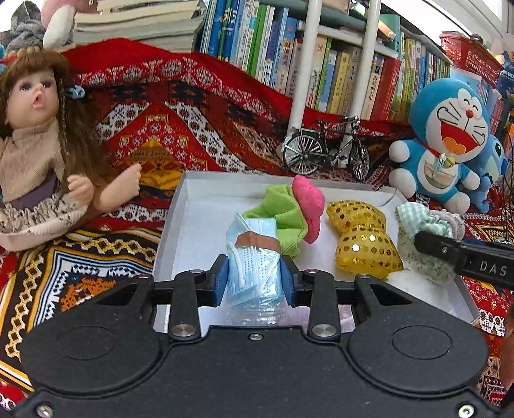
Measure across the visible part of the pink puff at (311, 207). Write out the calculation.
Real size ≈ 5.9 cm
Endpoints: (304, 176), (318, 236)
Apparent size = √((318 − 304)² + (236 − 176)²) = 62 px
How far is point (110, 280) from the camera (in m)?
0.17
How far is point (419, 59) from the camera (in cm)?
36.8
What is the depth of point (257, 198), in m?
0.29
